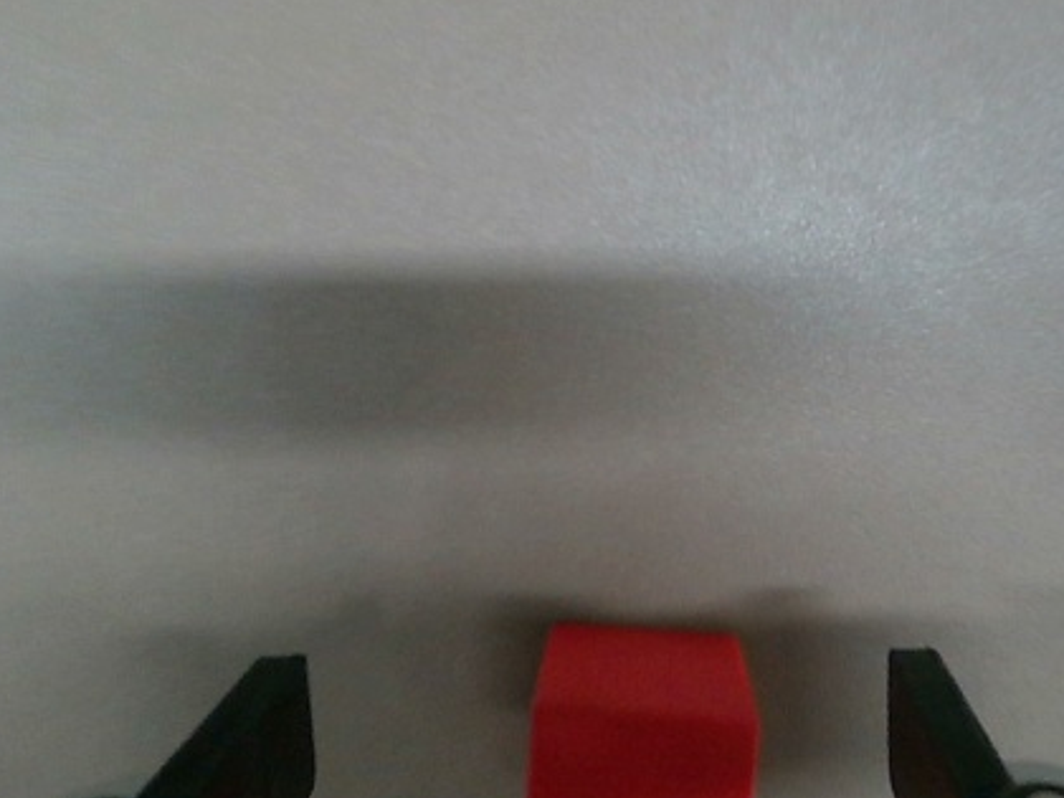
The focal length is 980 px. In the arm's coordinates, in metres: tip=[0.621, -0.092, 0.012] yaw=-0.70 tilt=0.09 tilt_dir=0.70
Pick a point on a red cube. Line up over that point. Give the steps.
Red cube: pixel (639, 763)
Spot straight below the gripper: (600, 669)
Gap right in the picture ≈ 0.007 m
Gap up in the picture ≈ -0.006 m
Picture right, in the arm's axes = (cos(yaw), sin(yaw)) = (cos(-0.70), sin(-0.70)) = (0.765, -0.644)
Picture up, in the arm's axes = (-sin(yaw), cos(yaw)) = (0.644, 0.765)
Move = gap right * picture right + gap up * picture up = 0.007 * (0.765, -0.644) + (-0.006) * (0.644, 0.765) = (0.001, -0.009) m
New position = tip + move = (0.621, -0.092) + (0.001, -0.009) = (0.622, -0.101) m
Length of the move = sqrt(0.001^2 + (-0.009)^2) = 0.009 m
Lined up already (within 0.02 m)? 0.009 < 0.02, so yes
